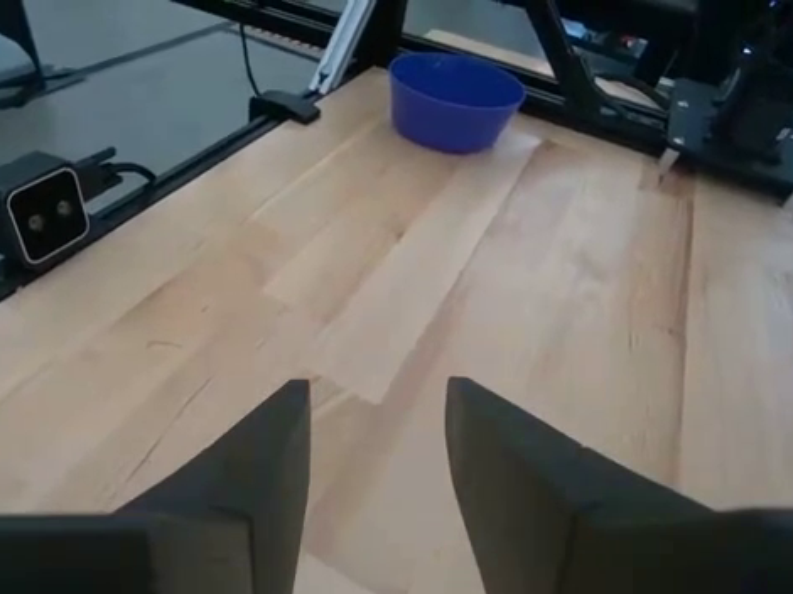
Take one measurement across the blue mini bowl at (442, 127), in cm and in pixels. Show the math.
Real size ≈ 11.1 cm
Edges: (392, 102), (522, 102)
Size in the image = 522 - 392 = 130 px
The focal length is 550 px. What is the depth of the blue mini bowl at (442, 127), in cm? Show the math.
Depth = focal length * real size / size in the image = 550 * 11.1 / 130 = 47.0 cm
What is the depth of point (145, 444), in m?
0.237
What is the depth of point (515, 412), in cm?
8.9
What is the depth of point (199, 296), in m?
0.307
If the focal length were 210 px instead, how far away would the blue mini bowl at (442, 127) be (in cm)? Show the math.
Depth = focal length * real size / size in the image = 210 * 11.1 / 130 = 17.9 cm
